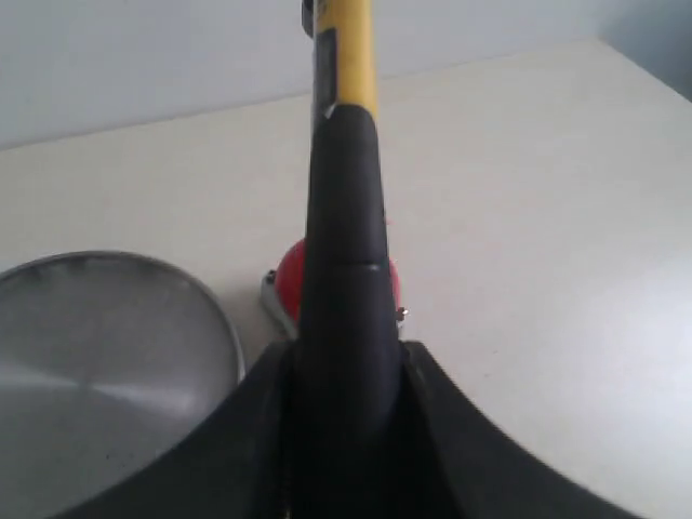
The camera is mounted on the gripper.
(1) What's farther from the viewpoint: the plate seen at <97, 357> or the spot at pixel <670, 202>?
Solution: The spot at pixel <670, 202>.
(2) Depth of the hammer handle seen at <346, 260> from the viewer?
Solution: Approximately 0.101 metres.
(3) Which one is closer to the lens, the red button seen at <288, 283> or the spot at pixel <338, 95>, in this image?
Solution: The spot at pixel <338, 95>.
